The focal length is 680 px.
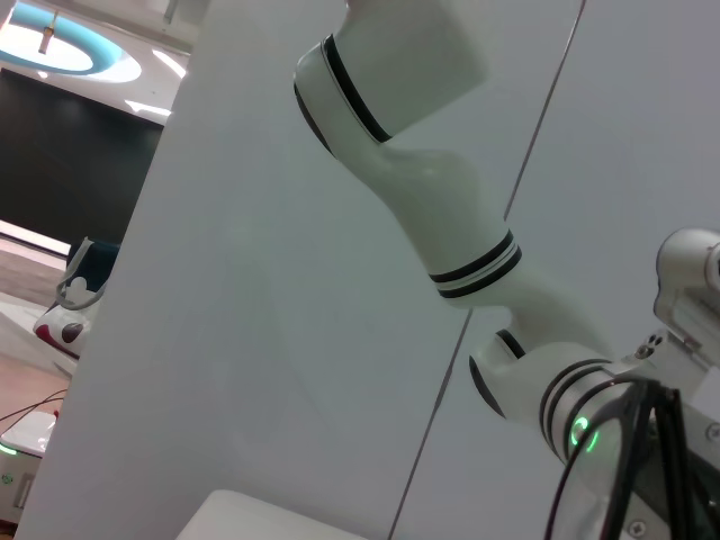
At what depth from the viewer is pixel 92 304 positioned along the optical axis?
1.013 m

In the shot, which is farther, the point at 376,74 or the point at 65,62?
the point at 65,62

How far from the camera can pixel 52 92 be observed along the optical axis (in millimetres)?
3468

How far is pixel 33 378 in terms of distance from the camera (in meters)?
2.459

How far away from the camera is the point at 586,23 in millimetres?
719

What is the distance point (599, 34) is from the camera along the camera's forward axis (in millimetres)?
720

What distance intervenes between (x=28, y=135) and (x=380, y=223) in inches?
129.32

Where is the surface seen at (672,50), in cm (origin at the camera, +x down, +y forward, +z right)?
(-23.3, 72.1, 31.9)

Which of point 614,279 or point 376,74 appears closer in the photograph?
point 376,74

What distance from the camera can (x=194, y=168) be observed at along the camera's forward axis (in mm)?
726

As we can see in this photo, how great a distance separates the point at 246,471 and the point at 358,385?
0.150m

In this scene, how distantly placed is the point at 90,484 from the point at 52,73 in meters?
3.261

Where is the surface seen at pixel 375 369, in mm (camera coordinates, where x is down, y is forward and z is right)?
(104, 726, 8)

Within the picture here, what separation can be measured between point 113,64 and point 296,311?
3.177 m

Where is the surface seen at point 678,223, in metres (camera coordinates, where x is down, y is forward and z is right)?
(-0.052, 0.728, 0.330)

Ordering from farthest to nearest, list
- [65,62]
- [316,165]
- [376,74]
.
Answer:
1. [65,62]
2. [316,165]
3. [376,74]

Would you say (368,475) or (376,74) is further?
(368,475)

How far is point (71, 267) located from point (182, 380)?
16.33 inches

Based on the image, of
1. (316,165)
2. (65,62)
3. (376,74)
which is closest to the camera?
(376,74)

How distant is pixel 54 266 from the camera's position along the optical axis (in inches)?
130.77

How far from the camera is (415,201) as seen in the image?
0.411 metres

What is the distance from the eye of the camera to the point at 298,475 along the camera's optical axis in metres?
0.727

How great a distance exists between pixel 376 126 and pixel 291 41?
1.259 feet
